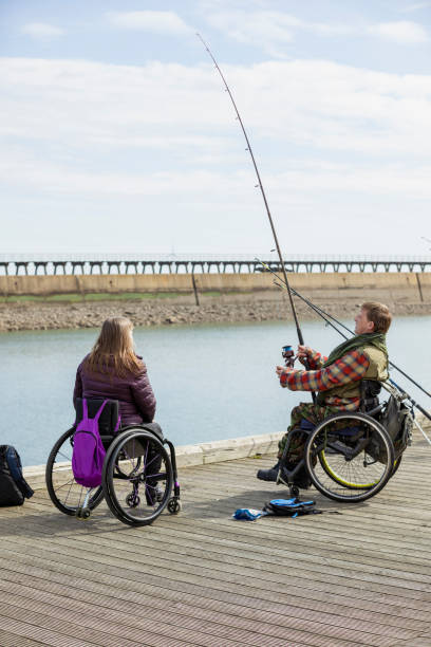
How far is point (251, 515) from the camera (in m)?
4.457
